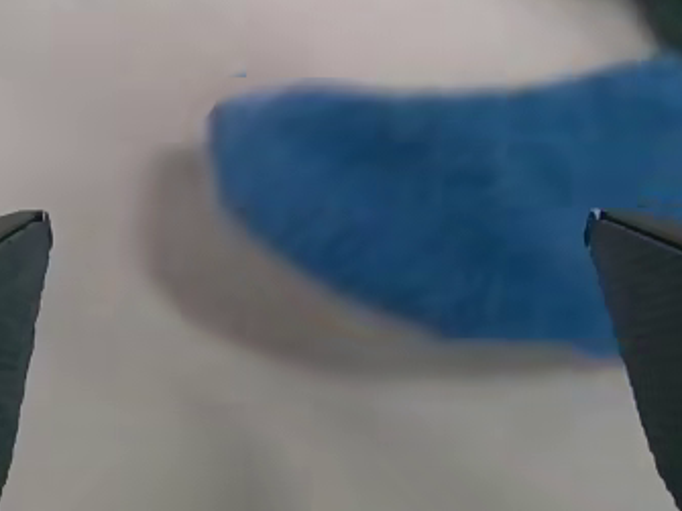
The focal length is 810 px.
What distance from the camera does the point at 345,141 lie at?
0.548 feet

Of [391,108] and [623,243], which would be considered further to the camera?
[391,108]

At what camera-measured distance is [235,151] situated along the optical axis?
0.165 meters

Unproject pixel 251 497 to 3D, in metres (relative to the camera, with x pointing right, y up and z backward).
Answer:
(-0.016, -0.043, -0.146)

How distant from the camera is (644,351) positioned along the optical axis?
0.094 metres

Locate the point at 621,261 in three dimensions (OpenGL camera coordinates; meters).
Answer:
(0.033, 0.000, -0.098)

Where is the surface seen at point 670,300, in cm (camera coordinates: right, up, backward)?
(3.4, -0.4, -8.8)

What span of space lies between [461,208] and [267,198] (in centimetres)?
3.9

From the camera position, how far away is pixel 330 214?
0.525 feet

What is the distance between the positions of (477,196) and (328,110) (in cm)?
3.5

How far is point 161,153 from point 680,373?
131 millimetres

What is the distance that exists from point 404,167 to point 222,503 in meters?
0.074

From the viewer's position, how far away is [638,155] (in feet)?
0.655

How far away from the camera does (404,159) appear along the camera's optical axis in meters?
0.166

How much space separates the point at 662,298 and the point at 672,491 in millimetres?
20

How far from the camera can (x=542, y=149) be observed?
184mm

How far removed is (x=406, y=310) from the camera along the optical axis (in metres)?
0.159

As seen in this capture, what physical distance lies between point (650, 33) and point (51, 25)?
0.598ft

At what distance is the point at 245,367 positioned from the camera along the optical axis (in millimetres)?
160
